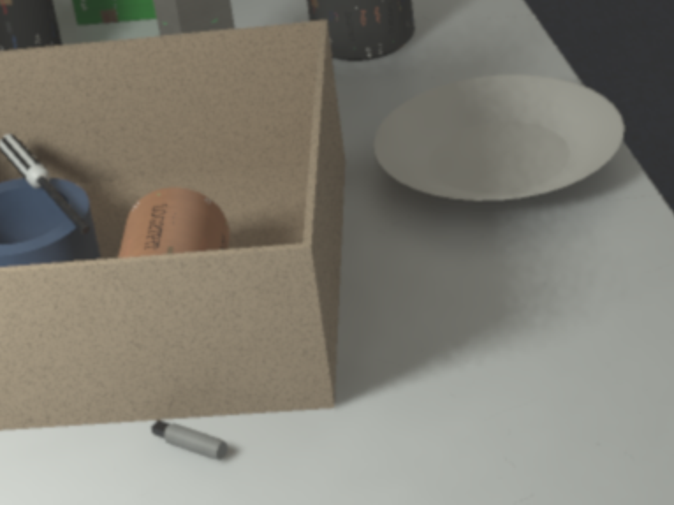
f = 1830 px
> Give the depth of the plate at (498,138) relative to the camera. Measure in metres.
1.4 meters
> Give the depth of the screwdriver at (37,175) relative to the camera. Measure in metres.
1.3 meters
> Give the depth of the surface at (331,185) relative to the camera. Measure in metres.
1.3 meters
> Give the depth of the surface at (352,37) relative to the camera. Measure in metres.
1.5 meters
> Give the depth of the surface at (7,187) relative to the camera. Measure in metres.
1.3 meters
